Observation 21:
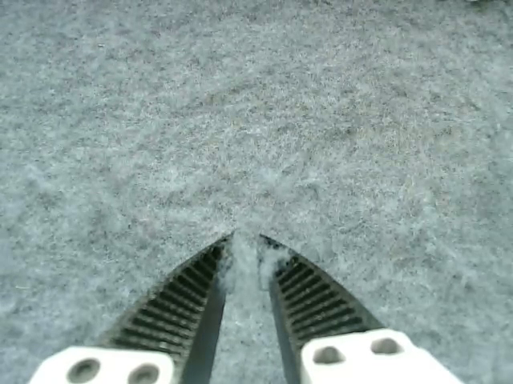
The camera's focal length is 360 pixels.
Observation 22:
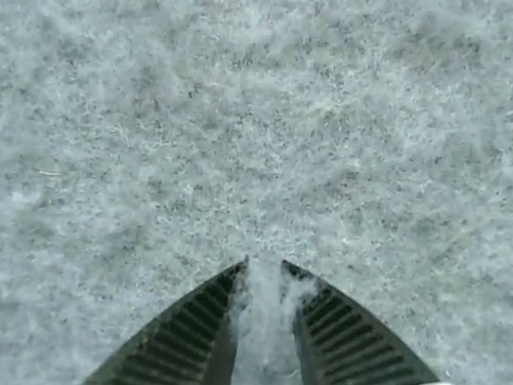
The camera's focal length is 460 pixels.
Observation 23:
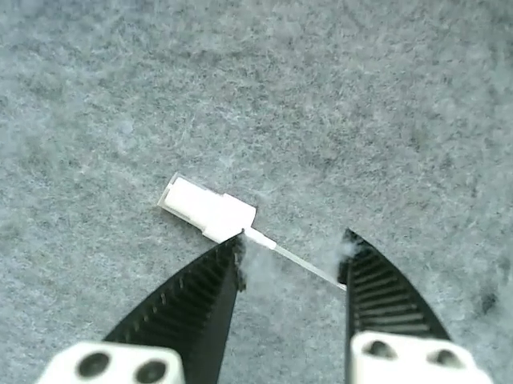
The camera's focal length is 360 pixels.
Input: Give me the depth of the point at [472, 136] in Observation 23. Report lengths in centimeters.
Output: Roughly 18.9 cm
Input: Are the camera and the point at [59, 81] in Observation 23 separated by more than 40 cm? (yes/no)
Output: No
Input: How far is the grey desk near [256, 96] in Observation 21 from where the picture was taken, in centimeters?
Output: Roughly 20.0 cm
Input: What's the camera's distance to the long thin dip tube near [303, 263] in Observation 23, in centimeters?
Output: Roughly 19.9 cm
